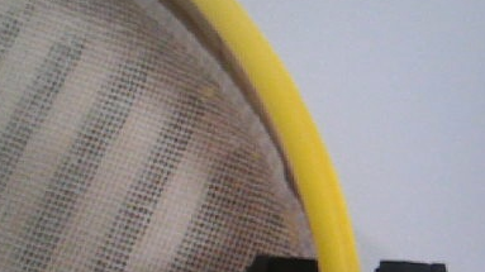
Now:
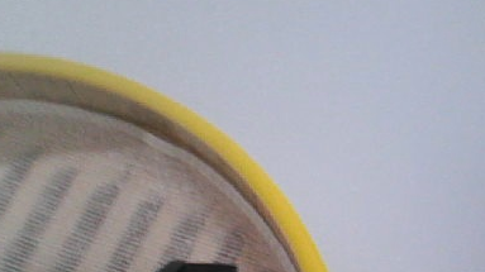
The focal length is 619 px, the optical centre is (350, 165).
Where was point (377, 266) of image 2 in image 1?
[359, 155]
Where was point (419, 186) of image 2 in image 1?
[414, 63]
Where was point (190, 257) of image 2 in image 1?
[126, 127]
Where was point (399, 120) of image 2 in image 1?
out of view
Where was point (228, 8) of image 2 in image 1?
out of view
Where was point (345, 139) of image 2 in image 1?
[326, 0]
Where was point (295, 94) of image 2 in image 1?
out of view
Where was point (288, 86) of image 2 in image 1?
out of view
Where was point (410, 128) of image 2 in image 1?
out of view
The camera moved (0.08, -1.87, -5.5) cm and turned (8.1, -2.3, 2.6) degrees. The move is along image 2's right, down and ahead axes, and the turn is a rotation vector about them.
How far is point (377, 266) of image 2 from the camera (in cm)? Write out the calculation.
Match in image 1: (359, 155)
Lens distortion: small
Corrected for the turn = (359, 155) rotated by (-8.1, 2.3, -2.6) degrees = (386, 242)
Shift in y = 242 - 266 = -24 px
Pixels from centre = 242 - 165 = 77 px
Depth = (focal length * move down - pixels from centre * move ahead) / shift = (619 * (-1.87) - 77 * (-5.5)) / (-24) = (-1157.53 - (-423.5)) / (-24) = -734.03 / (-24) = 30.6 cm
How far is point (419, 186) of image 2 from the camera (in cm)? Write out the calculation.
Match in image 1: (414, 63)
Lens distortion: small
Corrected for the turn = (414, 63) rotated by (-8.1, 2.3, -2.6) degrees = (436, 148)
Shift in y = 148 - 186 = -38 px
Pixels from centre = 148 - 165 = -17 px
Depth = (focal length * move down - pixels from centre * move ahead) / shift = (619 * (-1.87) - (-17) * (-5.5)) / (-38) = (-1157.53 - 93.5) / (-38) = -1251.03 / (-38) = 32.9 cm
